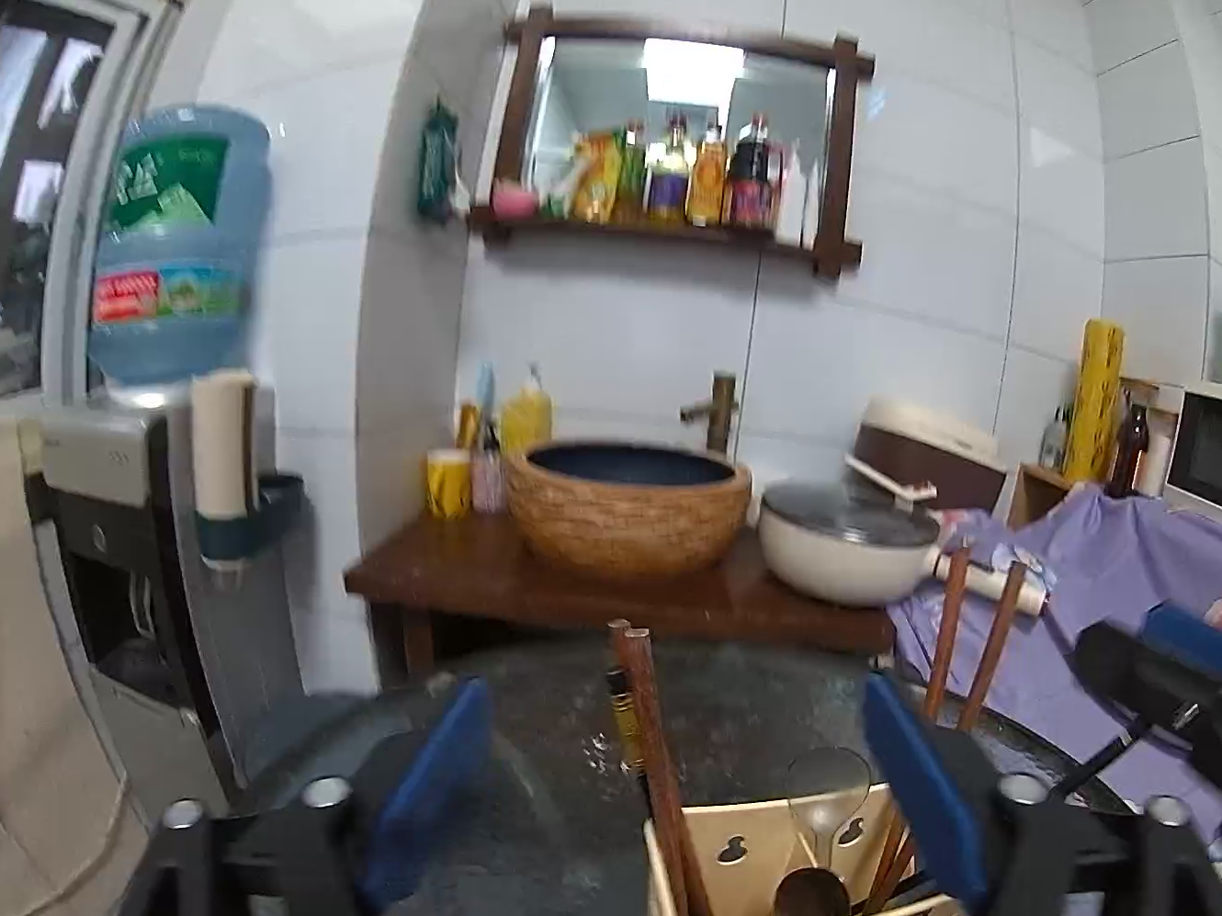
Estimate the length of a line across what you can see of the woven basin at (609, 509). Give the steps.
Physical size ≈ 34.2 cm
Edges: (510, 510), (745, 510)
Apparent size = 745 - 510 = 235 px
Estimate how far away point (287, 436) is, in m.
0.706
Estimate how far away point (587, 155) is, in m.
0.881
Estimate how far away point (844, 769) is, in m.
0.204
